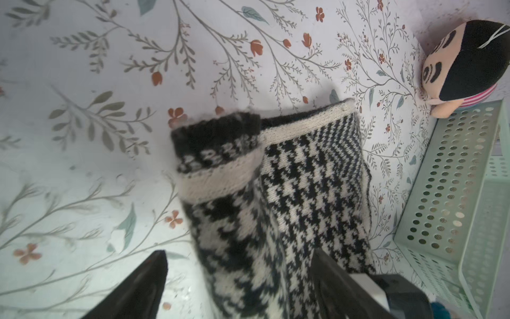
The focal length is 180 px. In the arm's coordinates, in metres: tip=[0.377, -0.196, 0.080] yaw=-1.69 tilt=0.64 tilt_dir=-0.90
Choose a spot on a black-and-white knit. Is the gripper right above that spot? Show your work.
Black-and-white knit: pixel (275, 178)
Spot straight below the gripper: (206, 217)
Offset right in the image ≈ 0.068 m
Offset up in the image ≈ 0.028 m
Image right, in the arm's axes = (cos(yaw), sin(yaw)) = (cos(-1.69), sin(-1.69)) = (-0.119, -0.993)
Image up, in the arm's axes = (-sin(yaw), cos(yaw)) = (0.993, -0.119)
Move = offset right · image right + offset up · image up = 0.068 · (-0.119, -0.993) + 0.028 · (0.993, -0.119) = (0.020, -0.071) m
Goal = tip + move = (0.377, -0.196) + (0.020, -0.071) = (0.397, -0.267) m
Length of the move = √(0.020² + (-0.071)²) = 0.074 m
Lined up (within 0.02 m)? 0.074 ≥ 0.02, so no
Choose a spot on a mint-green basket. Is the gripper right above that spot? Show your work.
Mint-green basket: pixel (450, 234)
Spot straight below the gripper: (206, 217)
Offset right in the image ≈ 0.370 m
Offset up in the image ≈ -0.068 m
Image right, in the arm's axes = (cos(yaw), sin(yaw)) = (cos(-1.69), sin(-1.69)) = (-0.119, -0.993)
Image up, in the arm's axes = (-sin(yaw), cos(yaw)) = (0.993, -0.119)
Move = offset right · image right + offset up · image up = 0.370 · (-0.119, -0.993) + (-0.068) · (0.993, -0.119) = (-0.112, -0.359) m
Goal = tip + move = (0.377, -0.196) + (-0.112, -0.359) = (0.265, -0.555) m
Length of the move = √((-0.112)² + (-0.359)²) = 0.376 m
Lined up (within 0.02 m)? 0.376 ≥ 0.02, so no
